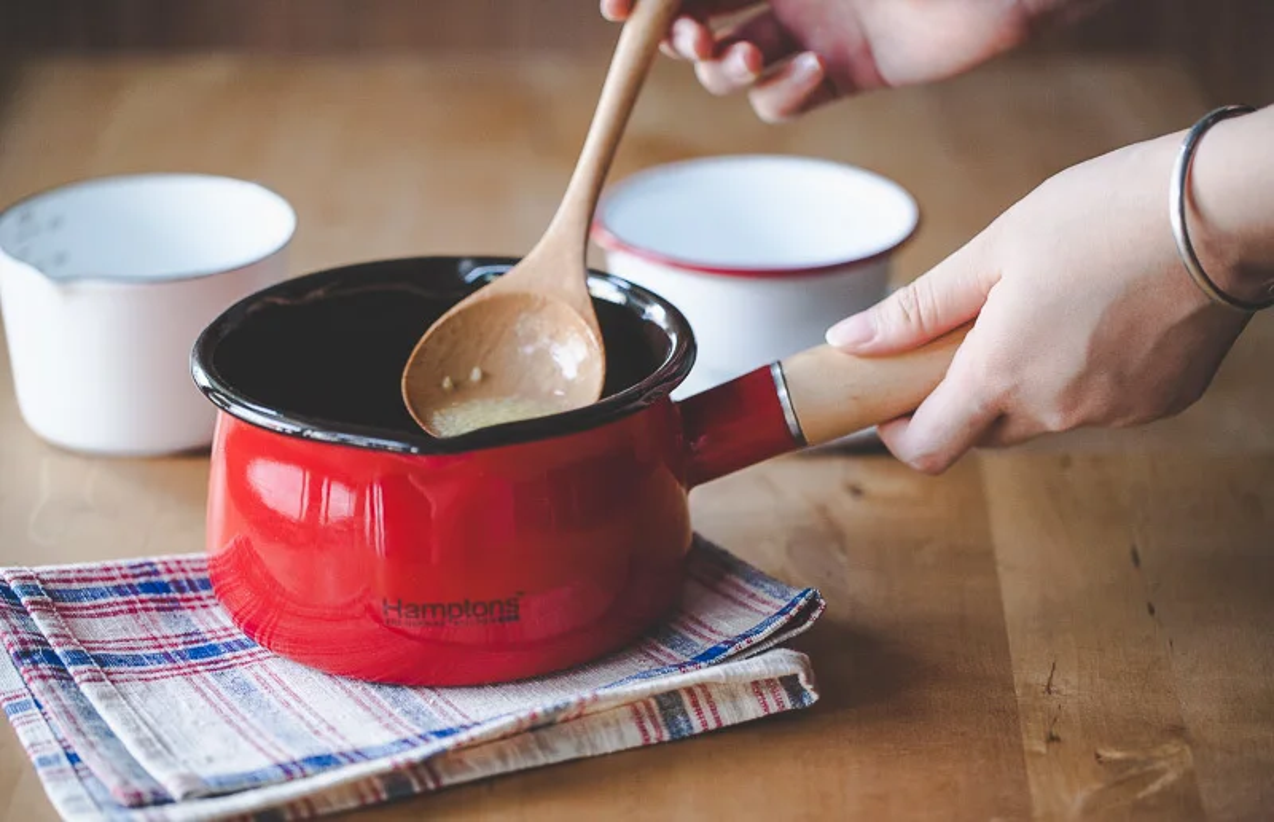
Q: Could you tell me how long the white enamel bowl near (755, 250) is in the real world? Reply in plain English.
A: A ruler laid along the white enamel bowl near (755, 250) would read about 12.0 cm.
Q: Next: the red rim on bowl near (734, 270) or the black enamel rim near (453, 443), which is closer to the camera? Reply in plain English.
A: Of the red rim on bowl near (734, 270) and the black enamel rim near (453, 443), the one in front from the camera's view is the black enamel rim.
Q: Tell me which of the white enamel bowl near (755, 250) and the red enamel saucepan sits nearer to the lens. Reply in plain English.
A: Weighing the white enamel bowl near (755, 250) against the red enamel saucepan for camera distance, the nearer is the red enamel saucepan.
Q: Between the black enamel rim near (453, 443) and the red rim on bowl near (734, 270), who has larger size in reality? Reply in plain English.
A: Between the black enamel rim near (453, 443) and the red rim on bowl near (734, 270), the physically larger object is the black enamel rim.
